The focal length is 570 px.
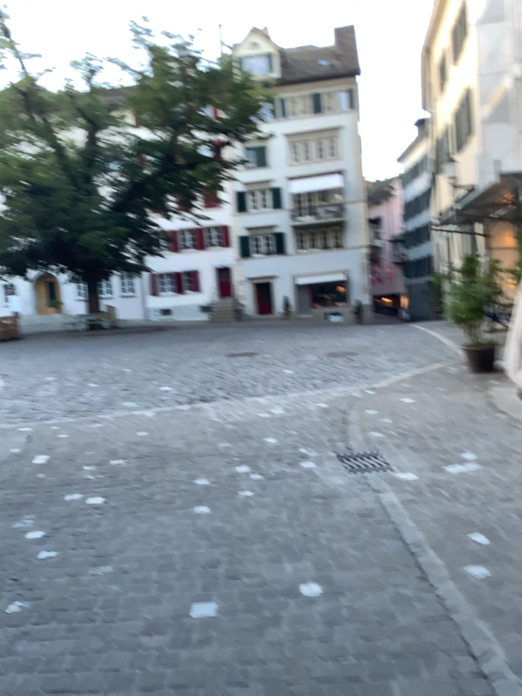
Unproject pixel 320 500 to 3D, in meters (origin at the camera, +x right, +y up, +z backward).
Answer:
(0.39, -1.03, -3.71)

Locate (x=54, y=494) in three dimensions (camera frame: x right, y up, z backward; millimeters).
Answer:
(-1458, -1096, -4078)

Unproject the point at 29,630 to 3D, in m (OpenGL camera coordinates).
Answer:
(-0.94, -1.19, -2.36)

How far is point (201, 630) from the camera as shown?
2303 millimetres

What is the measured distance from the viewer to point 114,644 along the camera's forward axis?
88.2 inches

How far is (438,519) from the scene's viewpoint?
10.8 ft

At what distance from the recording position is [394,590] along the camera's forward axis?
255cm

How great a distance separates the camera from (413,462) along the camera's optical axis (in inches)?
169

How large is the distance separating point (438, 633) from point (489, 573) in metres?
0.58

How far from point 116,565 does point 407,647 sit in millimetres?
1506

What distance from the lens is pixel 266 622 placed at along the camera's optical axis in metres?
2.33

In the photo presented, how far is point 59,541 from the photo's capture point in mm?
3270

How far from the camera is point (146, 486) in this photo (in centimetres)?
413

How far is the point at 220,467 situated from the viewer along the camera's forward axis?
4.50 meters

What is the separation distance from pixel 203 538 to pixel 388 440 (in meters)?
2.18
